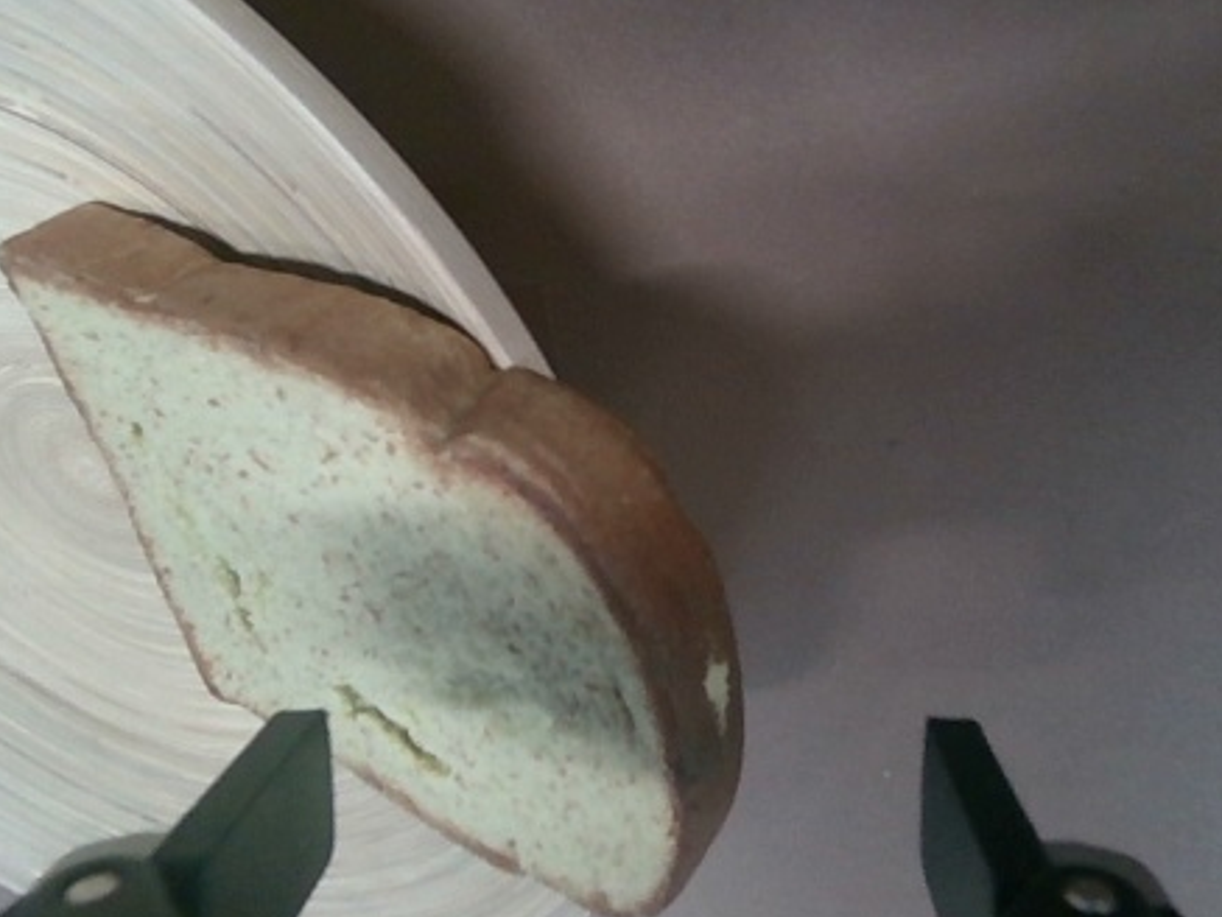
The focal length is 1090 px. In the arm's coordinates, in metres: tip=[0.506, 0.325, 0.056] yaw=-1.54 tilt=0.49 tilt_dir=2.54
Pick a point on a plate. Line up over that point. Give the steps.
Plate: at (20, 57)
Going straight down, the gripper lands at: (637, 750)
Offset right in the picture ≈ -0.121 m
Offset up in the picture ≈ 0.089 m
Picture right, in the arm's axes = (cos(yaw), sin(yaw)) = (cos(-1.54), sin(-1.54)) = (0.031, -1.000)
Picture up, in the arm's axes = (-sin(yaw), cos(yaw)) = (1.000, 0.031)
Move = offset right × picture right + offset up × picture up = -0.121 × (0.031, -1.000) + 0.089 × (1.000, 0.031) = (0.085, 0.124) m
New position = tip + move = (0.506, 0.325) + (0.085, 0.124) = (0.591, 0.449) m
Length of the move = √(0.085² + 0.124²) = 0.150 m
Already lined up (within 0.02 m)? 0.150 ≥ 0.02, so no
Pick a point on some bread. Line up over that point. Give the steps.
Bread: at (412, 540)
Going straight down, the gripper lands at: (637, 750)
Offset right in the picture ≈ -0.036 m
Offset up in the picture ≈ 0.030 m
Picture right, in the arm's axes = (cos(yaw), sin(yaw)) = (cos(-1.54), sin(-1.54)) = (0.031, -1.000)
Picture up, in the arm's axes = (-sin(yaw), cos(yaw)) = (1.000, 0.031)
Move = offset right × picture right + offset up × picture up = -0.036 × (0.031, -1.000) + 0.030 × (1.000, 0.031) = (0.029, 0.037) m
New position = tip + move = (0.506, 0.325) + (0.029, 0.037) = (0.535, 0.362) m
Length of the move = √(0.029² + 0.037²) = 0.047 m
Already lined up (within 0.02 m)? 0.047 ≥ 0.02, so no
